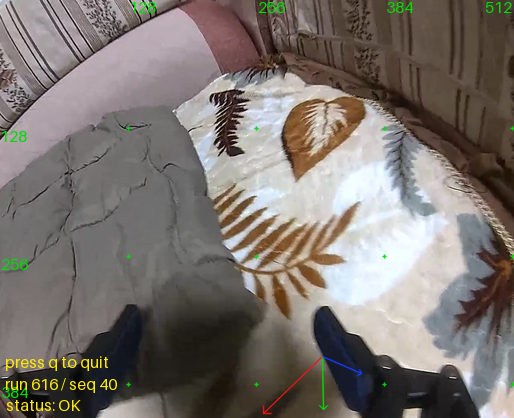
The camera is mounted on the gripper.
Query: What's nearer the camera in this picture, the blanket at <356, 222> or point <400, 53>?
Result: The blanket at <356, 222>
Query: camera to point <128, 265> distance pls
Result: 13.5cm
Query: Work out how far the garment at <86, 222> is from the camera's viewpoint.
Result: 17.2cm
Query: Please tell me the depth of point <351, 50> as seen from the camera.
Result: 31.8cm
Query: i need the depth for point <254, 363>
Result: 15.5cm
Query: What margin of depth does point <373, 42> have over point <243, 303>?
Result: 15.2cm
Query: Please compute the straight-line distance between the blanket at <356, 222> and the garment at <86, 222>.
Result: 22.4cm
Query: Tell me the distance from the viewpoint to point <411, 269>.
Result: 16.6cm
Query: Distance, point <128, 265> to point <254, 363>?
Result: 10.8cm
